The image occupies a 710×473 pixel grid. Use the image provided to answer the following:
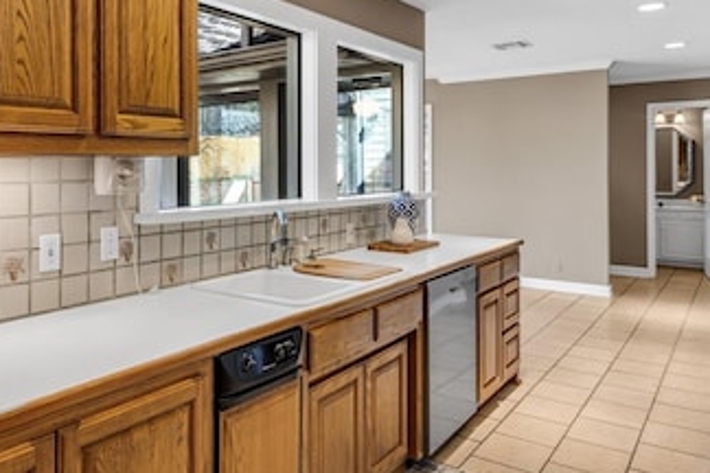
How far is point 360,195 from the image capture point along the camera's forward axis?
3.64m

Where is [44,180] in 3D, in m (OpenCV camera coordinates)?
(-0.97, -0.17, 1.86)

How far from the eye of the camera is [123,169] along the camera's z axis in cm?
209

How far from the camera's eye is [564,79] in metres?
6.63

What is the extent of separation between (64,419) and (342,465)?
4.16 feet

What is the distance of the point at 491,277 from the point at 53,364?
2544 millimetres

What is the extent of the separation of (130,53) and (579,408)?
312 cm

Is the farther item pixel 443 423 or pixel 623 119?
pixel 623 119

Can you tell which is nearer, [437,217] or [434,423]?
[434,423]

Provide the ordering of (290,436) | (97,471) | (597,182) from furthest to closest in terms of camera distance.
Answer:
(597,182) → (290,436) → (97,471)

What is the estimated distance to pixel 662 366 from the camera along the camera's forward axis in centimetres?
453

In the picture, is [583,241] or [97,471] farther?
[583,241]

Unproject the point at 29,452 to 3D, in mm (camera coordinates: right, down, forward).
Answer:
(-642, 421, 1219)

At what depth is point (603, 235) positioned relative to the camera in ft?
21.7

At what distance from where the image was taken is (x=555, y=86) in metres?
6.68

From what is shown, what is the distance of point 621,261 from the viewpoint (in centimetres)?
792

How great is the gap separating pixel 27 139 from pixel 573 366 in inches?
154

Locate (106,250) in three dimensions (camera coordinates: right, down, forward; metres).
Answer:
(-0.85, 0.05, 2.07)

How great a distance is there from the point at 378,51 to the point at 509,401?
217cm

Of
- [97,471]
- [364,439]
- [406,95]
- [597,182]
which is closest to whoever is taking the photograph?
[97,471]

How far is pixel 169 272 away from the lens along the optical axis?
2326 millimetres

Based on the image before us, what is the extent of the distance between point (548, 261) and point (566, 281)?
0.26 meters

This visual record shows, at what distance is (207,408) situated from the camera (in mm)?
1665
